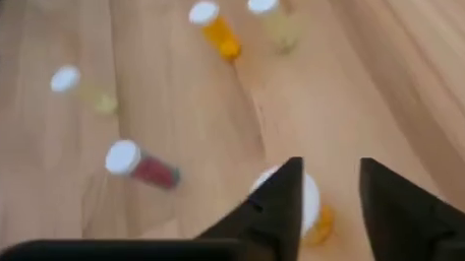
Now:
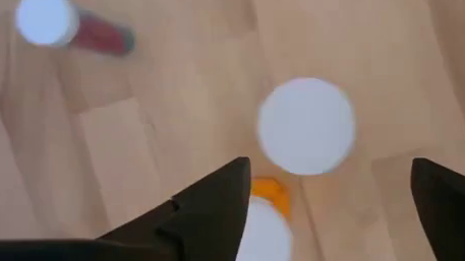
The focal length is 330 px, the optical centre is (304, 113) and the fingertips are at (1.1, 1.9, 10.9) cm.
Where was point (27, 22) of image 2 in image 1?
[111, 159]
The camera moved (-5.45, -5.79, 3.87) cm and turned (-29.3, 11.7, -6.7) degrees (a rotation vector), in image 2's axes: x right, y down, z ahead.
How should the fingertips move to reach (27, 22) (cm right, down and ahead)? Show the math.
Same point in image 1: (111, 159)
Lens distortion: small
With the camera's turn undone = (111, 159) rotated by (29.3, -11.7, 6.7) degrees = (-13, -59)
Shift in y = -59 - 22 = -81 px
Pixels from centre = -59 - 113 = -172 px
Depth = (focal length * move down - pixels from centre * move ahead) / shift = (330 * (-5.79) - (-172) * 3.87) / (-81) = (-1910.7 - (-665.64)) / (-81) = -1245.06 / (-81) = 15.4 cm
Right of the camera ~ -13.1 cm
Down from the camera ~ -4.3 cm
Offset = (right, down, depth) - fingertips = (-13.1, -4.3, 15.4) - (1.1, 1.9, 10.9) = (-14.2, -6.2, 4.5) cm
Between the fingers? no
